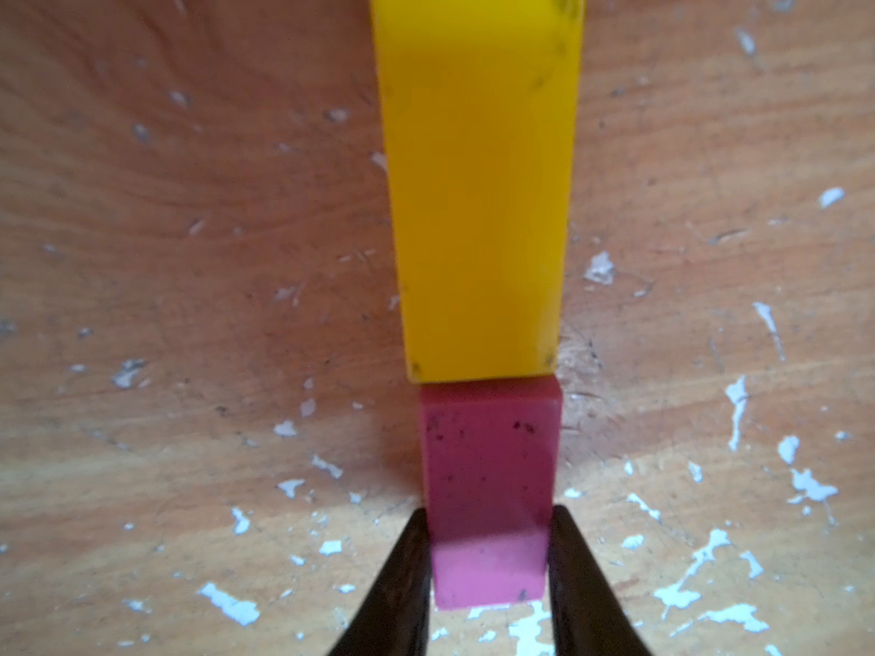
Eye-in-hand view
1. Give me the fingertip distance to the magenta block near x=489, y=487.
0.023 m.
